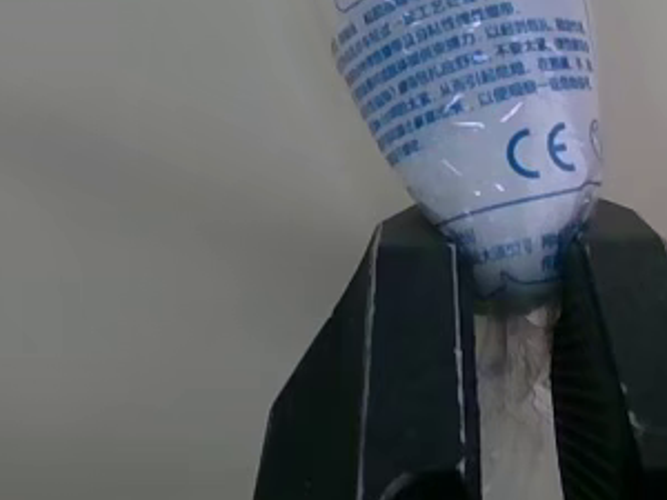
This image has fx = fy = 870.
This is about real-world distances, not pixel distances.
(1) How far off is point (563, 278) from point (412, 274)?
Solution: roughly 0.015 m
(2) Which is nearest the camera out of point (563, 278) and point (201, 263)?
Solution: point (563, 278)
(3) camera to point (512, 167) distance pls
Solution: roughly 0.080 m
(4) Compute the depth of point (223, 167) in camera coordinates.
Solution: roughly 0.108 m
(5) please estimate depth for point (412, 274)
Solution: roughly 0.079 m
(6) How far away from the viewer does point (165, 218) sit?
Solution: roughly 0.107 m
